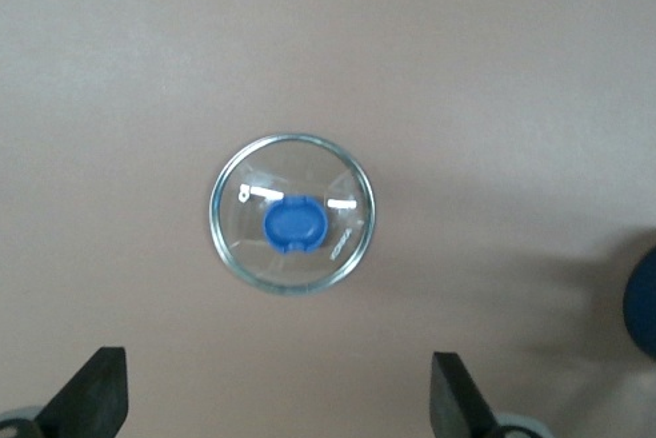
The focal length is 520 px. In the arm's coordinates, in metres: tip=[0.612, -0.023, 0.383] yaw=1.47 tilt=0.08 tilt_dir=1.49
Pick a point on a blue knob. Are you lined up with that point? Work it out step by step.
Blue knob: pixel (295, 221)
Going straight down, the gripper lands at: (275, 221)
Gap right in the image ≈ 0.019 m
Gap up in the image ≈ 0.001 m
Image right, in the arm's axes = (cos(yaw), sin(yaw)) = (cos(1.47), sin(1.47)) = (0.101, 0.995)
Image up, in the arm's axes = (-sin(yaw), cos(yaw)) = (-0.995, 0.101)
Move = gap right × image right + gap up × image up = 0.019 × (0.101, 0.995) + 0.001 × (-0.995, 0.101) = (0.001, 0.019) m
Goal = tip + move = (0.612, -0.023) + (0.001, 0.019) = (0.613, -0.004) m
Length of the move = √(0.001² + 0.019²) = 0.019 m
Lined up (within 0.02 m)? 0.019 < 0.02, so yes
